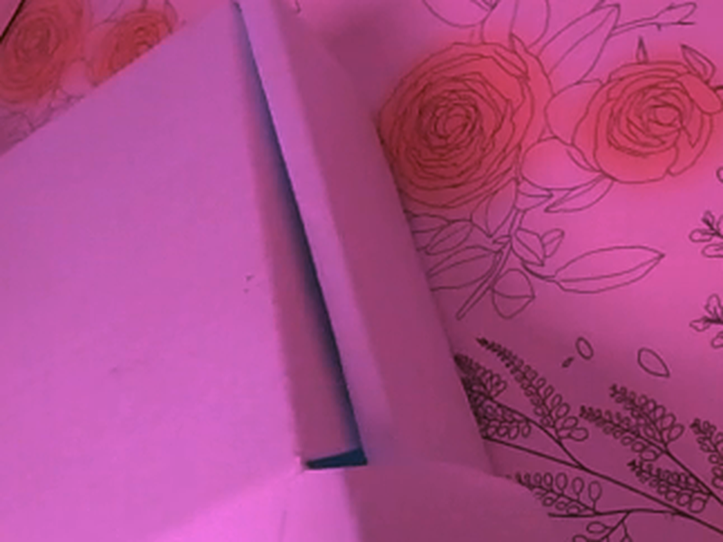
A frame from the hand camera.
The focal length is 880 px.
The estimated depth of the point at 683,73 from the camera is 0.165 meters.
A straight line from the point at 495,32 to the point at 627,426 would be 0.092 meters long.
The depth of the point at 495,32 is 0.192 meters.
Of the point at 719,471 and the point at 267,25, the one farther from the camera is the point at 267,25.
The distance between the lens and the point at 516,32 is 0.189 meters.
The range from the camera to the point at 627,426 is 0.147 meters.
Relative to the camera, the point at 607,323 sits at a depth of 0.155 meters.
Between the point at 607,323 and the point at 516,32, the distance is 0.070 meters.
